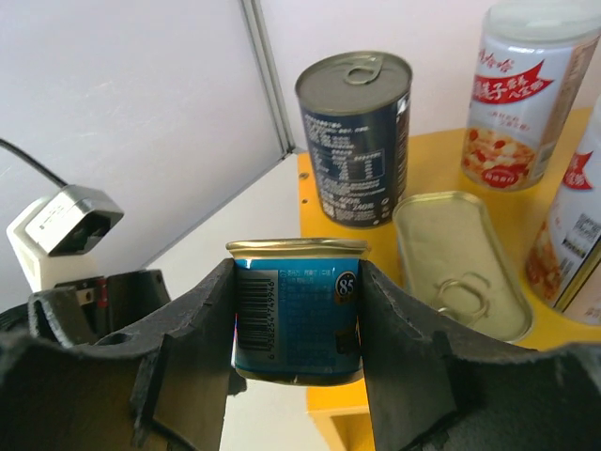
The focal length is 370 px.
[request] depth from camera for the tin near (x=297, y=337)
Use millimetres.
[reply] 121 mm
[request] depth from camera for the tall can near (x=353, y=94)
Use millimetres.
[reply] 225 mm
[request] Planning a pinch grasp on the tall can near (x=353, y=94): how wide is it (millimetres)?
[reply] 65 mm
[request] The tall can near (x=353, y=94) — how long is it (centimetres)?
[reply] 13 cm
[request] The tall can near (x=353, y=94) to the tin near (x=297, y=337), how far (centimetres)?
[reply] 16 cm
